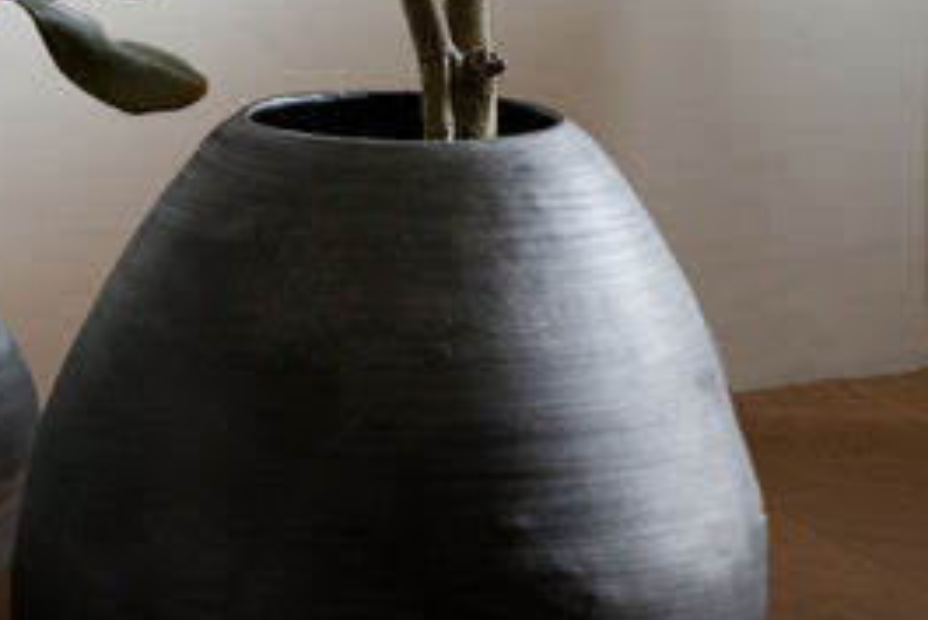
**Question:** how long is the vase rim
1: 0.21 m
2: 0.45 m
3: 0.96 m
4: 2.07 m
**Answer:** 1

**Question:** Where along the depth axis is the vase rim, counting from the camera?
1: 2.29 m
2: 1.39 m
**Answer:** 1

